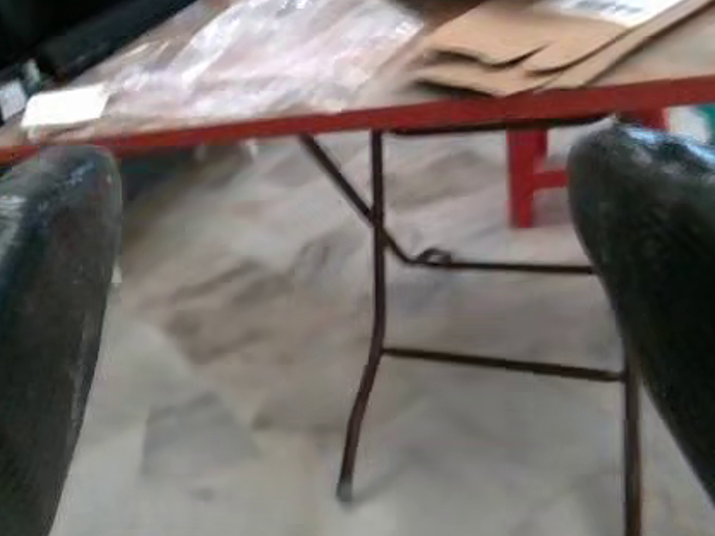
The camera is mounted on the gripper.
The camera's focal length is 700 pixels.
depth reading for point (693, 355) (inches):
3.1
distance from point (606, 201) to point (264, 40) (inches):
25.7
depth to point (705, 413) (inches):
3.1
